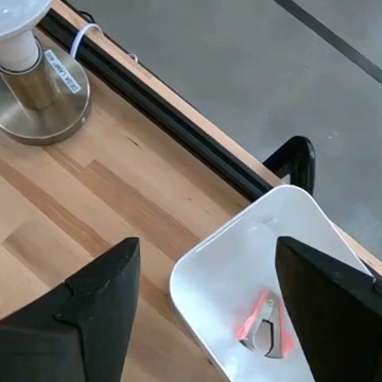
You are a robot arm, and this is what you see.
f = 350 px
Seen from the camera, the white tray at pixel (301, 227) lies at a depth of 304mm.
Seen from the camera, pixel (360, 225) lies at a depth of 1361mm.
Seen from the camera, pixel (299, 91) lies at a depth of 1497mm.
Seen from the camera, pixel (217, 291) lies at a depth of 318mm.
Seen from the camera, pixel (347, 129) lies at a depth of 1490mm.
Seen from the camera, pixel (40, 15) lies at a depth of 187mm.
